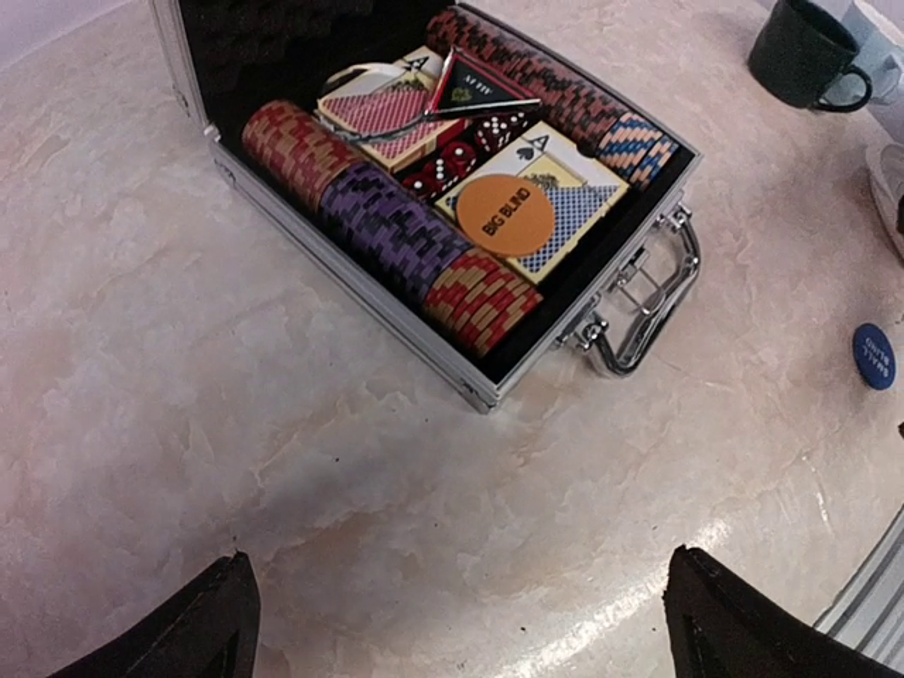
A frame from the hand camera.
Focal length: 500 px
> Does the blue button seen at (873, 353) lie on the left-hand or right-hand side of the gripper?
right
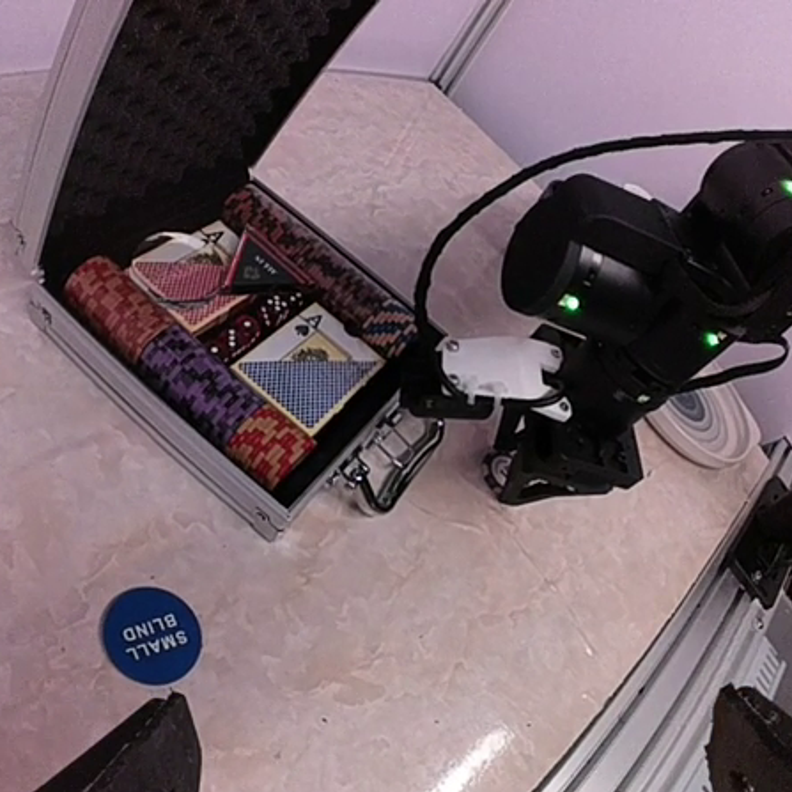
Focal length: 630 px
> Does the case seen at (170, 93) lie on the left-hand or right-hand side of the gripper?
left
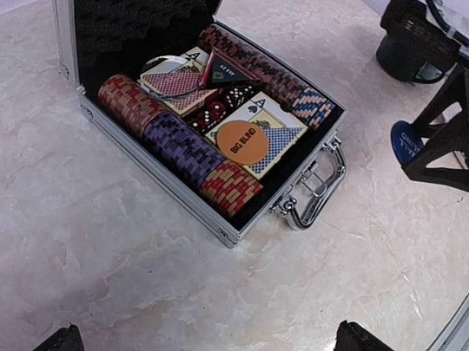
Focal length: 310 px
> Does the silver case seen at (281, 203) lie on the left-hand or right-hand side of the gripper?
right
